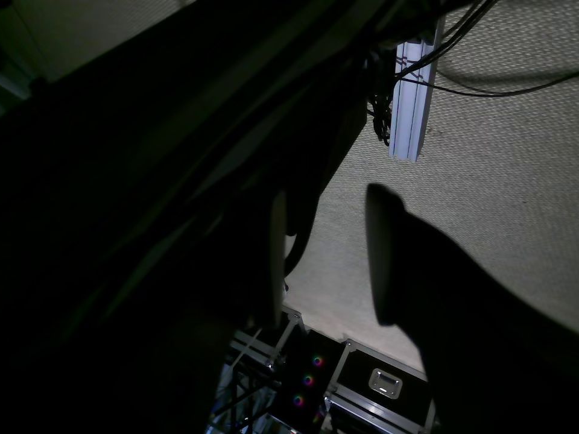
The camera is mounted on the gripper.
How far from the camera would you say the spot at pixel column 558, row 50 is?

44.4 cm

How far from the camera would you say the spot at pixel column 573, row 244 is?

64.9 cm

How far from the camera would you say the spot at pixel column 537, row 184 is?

59.7 cm

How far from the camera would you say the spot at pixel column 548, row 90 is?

48.3 cm

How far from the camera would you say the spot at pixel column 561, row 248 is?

67.1 cm

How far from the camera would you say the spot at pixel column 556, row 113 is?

49.9 cm

